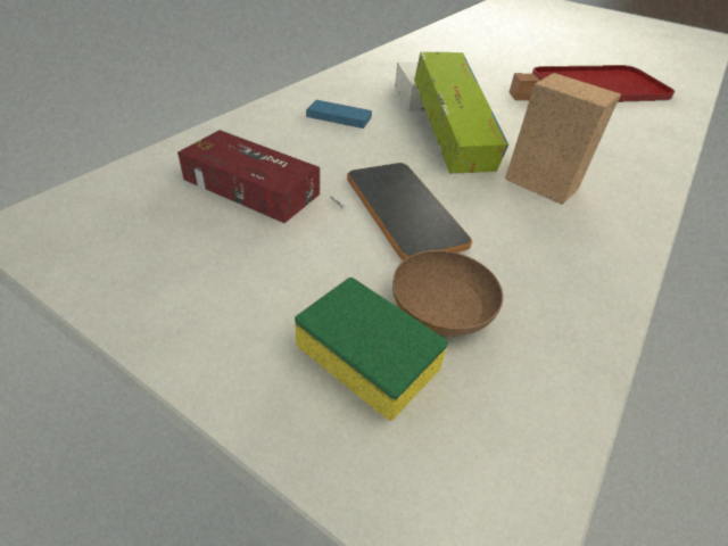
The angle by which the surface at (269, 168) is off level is 0°.
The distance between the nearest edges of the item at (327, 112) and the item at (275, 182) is 5.5 inches.
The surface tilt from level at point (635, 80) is 2°.
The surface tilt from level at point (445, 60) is 13°.
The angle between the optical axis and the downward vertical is 47°.
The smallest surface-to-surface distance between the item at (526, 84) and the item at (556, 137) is 7.8 inches.
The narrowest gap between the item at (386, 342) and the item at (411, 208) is 2.8 inches.
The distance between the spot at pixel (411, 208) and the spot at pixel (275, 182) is 5.3 inches.
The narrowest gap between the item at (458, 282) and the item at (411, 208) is 0.6 inches.
